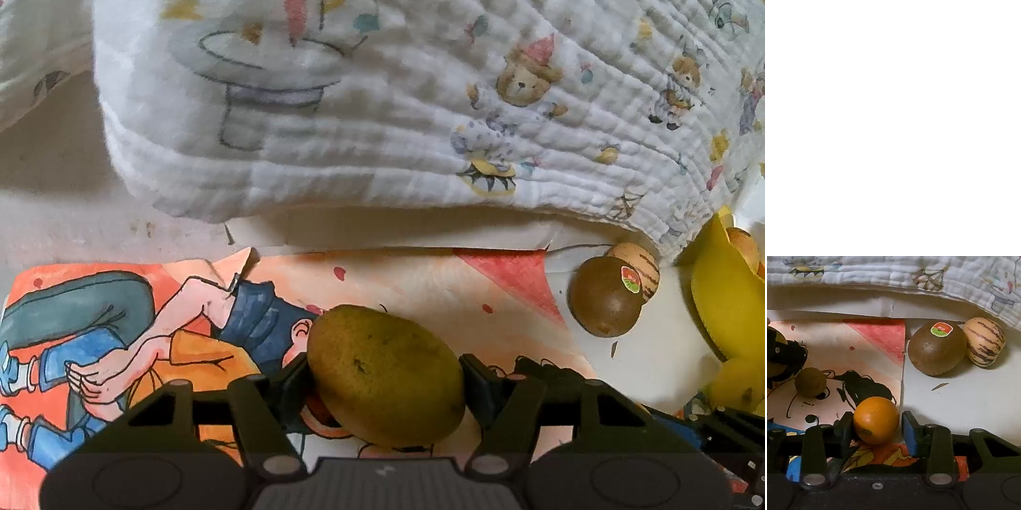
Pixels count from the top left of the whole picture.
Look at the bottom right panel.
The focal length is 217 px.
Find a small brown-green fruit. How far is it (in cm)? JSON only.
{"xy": [810, 381], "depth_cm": 18.6}
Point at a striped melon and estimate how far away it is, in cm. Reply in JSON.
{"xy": [985, 345], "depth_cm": 19.9}
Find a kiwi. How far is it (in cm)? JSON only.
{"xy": [937, 349], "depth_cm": 19.1}
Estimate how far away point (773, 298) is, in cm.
23.7
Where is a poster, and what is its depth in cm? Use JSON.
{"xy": [846, 351], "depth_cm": 24.7}
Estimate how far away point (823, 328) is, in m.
0.270
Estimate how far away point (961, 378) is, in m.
0.210
